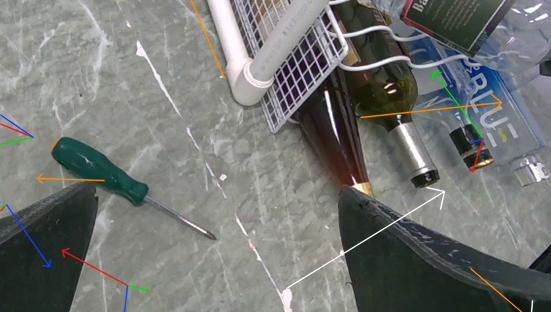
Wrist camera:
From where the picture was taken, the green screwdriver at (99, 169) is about 0.34m away.
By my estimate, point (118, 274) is 0.33m from the camera.
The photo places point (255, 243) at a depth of 0.40m.
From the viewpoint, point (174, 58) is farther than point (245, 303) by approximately 0.08m.
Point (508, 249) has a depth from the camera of 0.54m.
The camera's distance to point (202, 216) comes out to 0.39m.
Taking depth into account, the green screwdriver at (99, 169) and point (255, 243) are 0.16m apart.
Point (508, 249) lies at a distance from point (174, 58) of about 0.46m.
